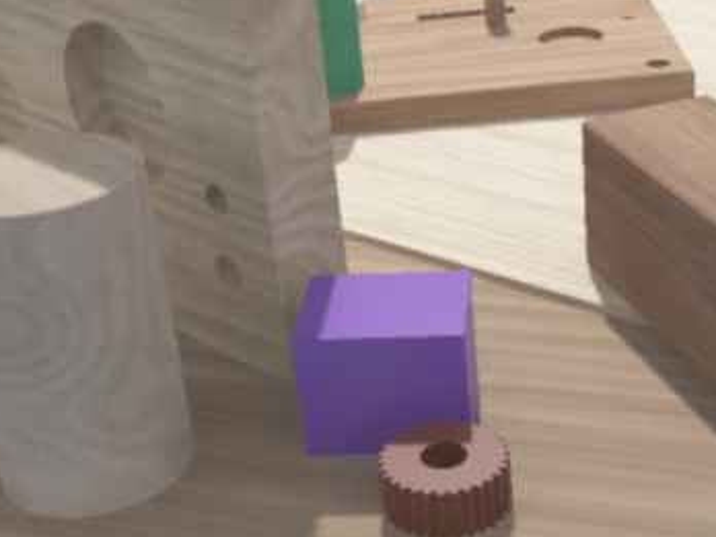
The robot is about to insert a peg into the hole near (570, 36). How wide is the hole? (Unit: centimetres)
2.5
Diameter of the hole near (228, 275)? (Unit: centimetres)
1.1
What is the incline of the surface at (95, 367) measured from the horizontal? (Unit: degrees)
90
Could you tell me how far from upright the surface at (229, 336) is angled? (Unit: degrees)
0
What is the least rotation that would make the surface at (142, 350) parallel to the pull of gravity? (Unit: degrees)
0
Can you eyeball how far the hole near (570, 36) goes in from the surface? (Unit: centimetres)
0.4
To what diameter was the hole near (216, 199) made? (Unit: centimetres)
0.9
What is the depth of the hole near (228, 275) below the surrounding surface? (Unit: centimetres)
0.3
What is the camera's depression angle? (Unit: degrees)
27
